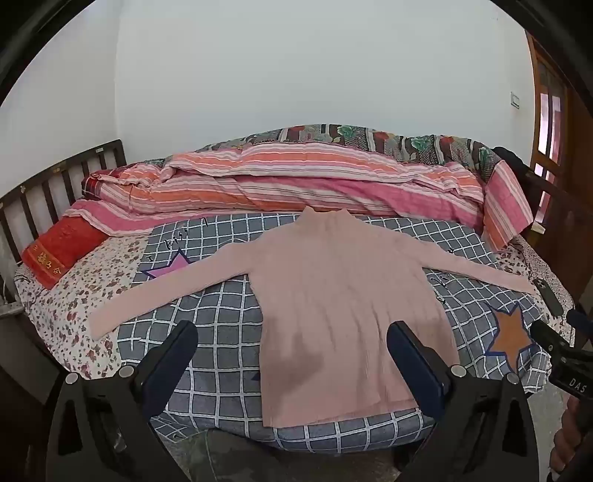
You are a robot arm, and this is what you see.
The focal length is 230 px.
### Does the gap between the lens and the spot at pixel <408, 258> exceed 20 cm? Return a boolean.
True

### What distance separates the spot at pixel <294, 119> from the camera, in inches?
Depth: 29.8 in.

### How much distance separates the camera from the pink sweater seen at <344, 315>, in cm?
Depth: 35.2 cm.

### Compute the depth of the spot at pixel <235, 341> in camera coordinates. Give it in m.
About 0.332 m.

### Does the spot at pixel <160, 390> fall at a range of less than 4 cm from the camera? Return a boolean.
False

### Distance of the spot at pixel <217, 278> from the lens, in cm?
About 44.0 cm.

